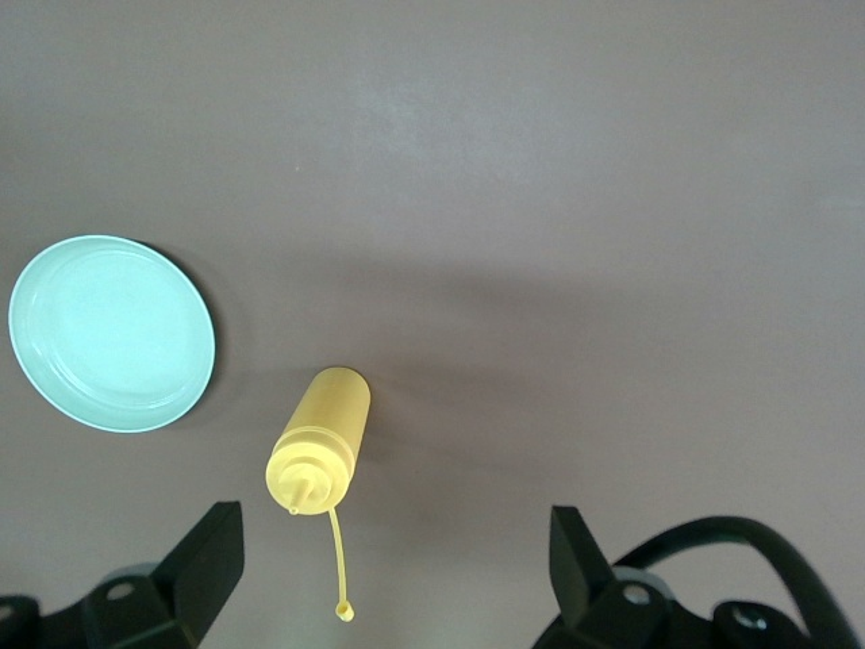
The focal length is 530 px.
If the mint-green plate at <110, 325> were picked up and set down at the yellow squeeze bottle, it would have traveled across the image to the right.
Vertical direction in the photo, the mint-green plate at <110, 325> to the yellow squeeze bottle: down.
